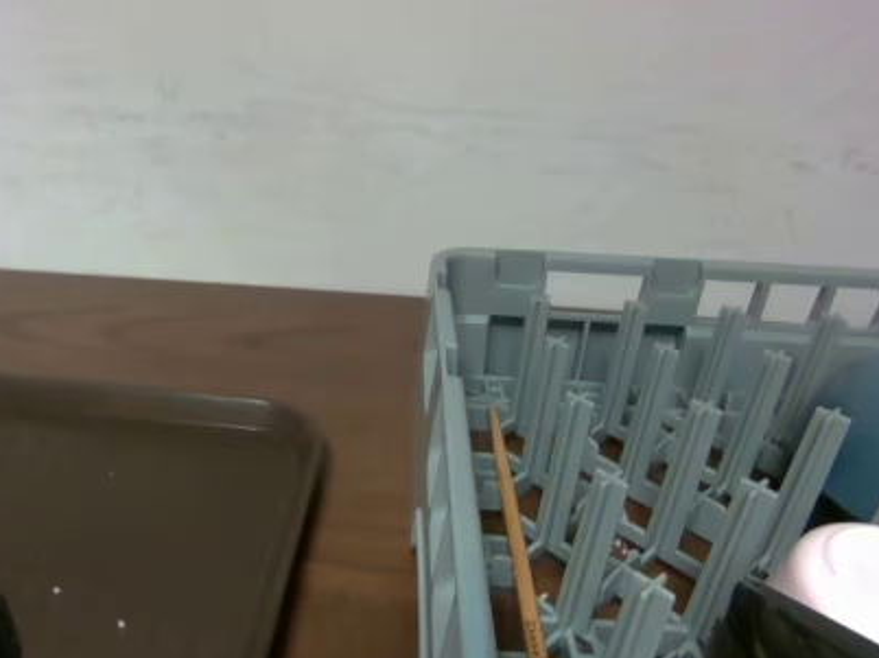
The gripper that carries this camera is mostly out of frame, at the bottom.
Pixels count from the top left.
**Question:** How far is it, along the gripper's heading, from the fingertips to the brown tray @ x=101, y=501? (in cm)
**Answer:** About 24.1 cm, forward only.

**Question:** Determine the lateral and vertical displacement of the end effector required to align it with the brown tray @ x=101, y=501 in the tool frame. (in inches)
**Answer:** Move the gripper 5.3 in left and 5.4 in down.

